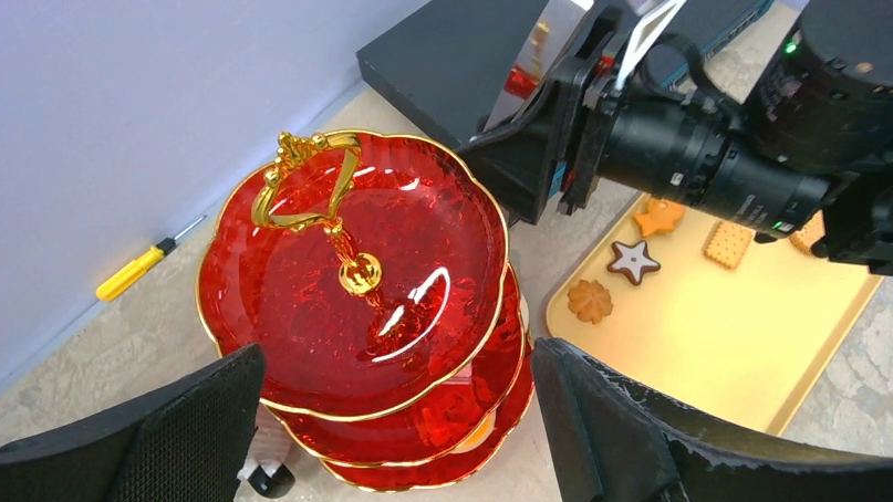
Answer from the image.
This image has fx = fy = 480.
For the gold handle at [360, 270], the stationary target, which direction must the star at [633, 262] be moved horizontally in the image?
Answer: left
The gold handle stays put while the star is moved to it. Is that move closer to the camera or farther from the camera?
Answer: closer
